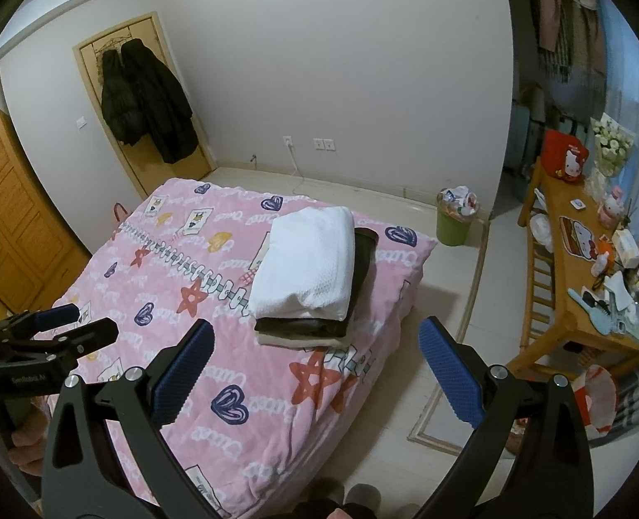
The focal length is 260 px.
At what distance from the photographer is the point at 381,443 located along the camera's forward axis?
0.80 meters

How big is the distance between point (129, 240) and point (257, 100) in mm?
1404

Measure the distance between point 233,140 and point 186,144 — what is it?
0.52 m

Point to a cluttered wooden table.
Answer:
(565, 282)

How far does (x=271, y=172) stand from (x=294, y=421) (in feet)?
7.31

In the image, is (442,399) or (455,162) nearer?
(442,399)

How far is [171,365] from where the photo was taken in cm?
7.5

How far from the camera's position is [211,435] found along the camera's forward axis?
48.8cm

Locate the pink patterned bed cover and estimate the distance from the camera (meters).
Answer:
[242,406], 0.544 meters

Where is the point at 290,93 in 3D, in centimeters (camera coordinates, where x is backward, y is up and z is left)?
(-153.6, 116.4, 20.1)

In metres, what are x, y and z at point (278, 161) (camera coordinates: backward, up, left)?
(-2.168, 0.872, 0.364)

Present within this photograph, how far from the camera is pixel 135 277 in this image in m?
0.93

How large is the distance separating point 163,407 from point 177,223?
4.104 ft

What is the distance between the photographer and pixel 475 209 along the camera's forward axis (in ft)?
3.73

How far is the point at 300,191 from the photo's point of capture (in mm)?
2079

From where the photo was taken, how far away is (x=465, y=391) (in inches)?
2.66

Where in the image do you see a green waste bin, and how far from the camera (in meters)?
[455, 224], 1.245 meters

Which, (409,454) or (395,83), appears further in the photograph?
(395,83)

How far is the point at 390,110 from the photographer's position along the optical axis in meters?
1.30

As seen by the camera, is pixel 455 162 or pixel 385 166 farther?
pixel 385 166

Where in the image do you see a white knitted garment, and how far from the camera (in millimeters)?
(312, 265), 612 millimeters
